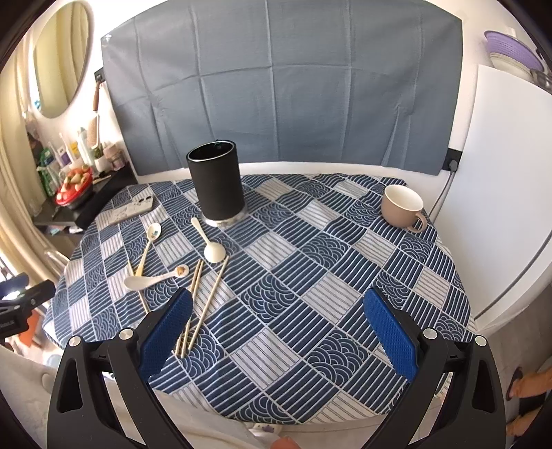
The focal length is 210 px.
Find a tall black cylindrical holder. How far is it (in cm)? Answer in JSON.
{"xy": [213, 165], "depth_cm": 37.8}
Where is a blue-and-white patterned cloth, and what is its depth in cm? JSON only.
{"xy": [286, 348], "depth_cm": 27.7}
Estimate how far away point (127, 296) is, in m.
0.337
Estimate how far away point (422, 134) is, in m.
0.513
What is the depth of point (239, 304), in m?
0.333
